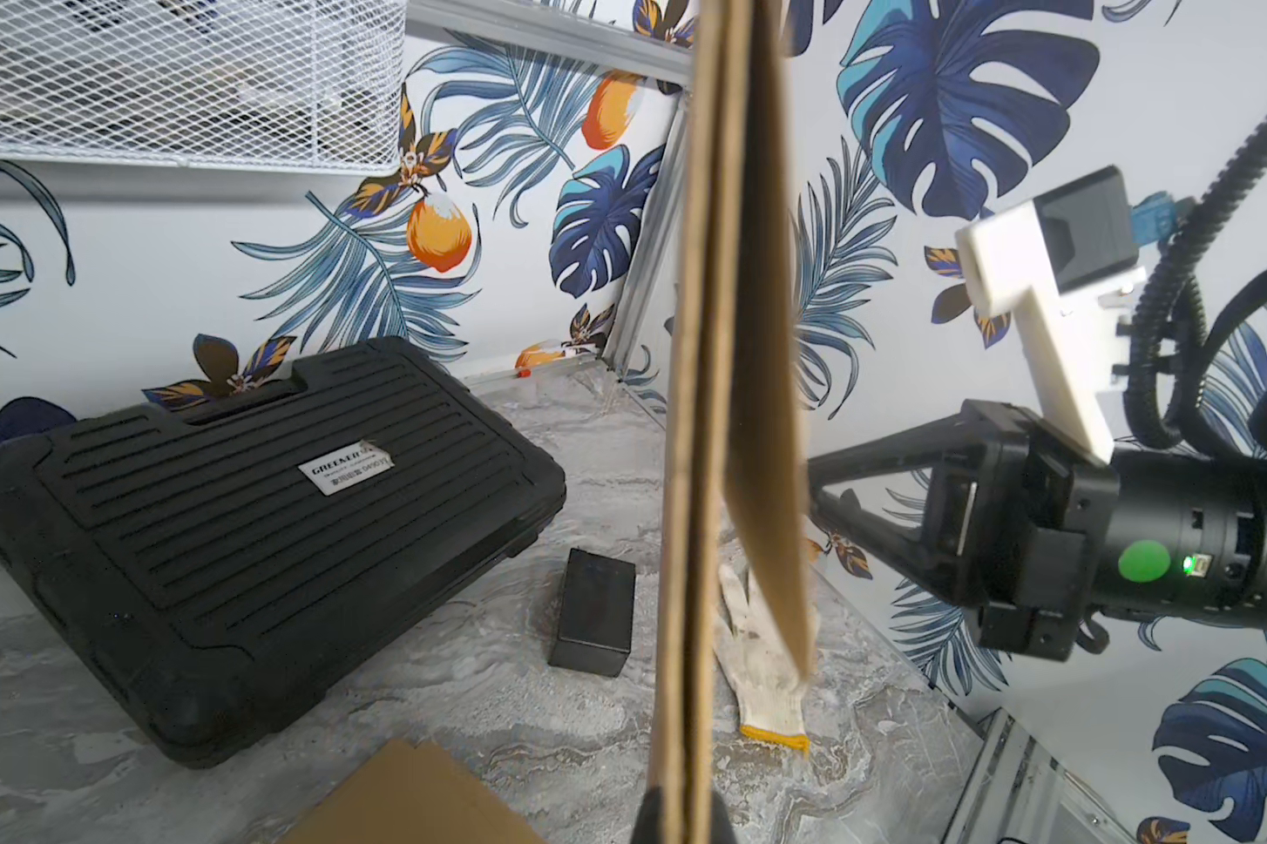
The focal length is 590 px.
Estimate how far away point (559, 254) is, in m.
0.77
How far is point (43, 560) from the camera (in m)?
0.38
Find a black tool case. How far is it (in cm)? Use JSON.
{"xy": [221, 584], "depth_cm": 40.8}
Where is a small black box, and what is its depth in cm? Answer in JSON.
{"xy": [599, 589], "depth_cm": 57.1}
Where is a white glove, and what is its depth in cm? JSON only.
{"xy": [755, 661], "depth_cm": 62.9}
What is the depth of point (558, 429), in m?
0.78
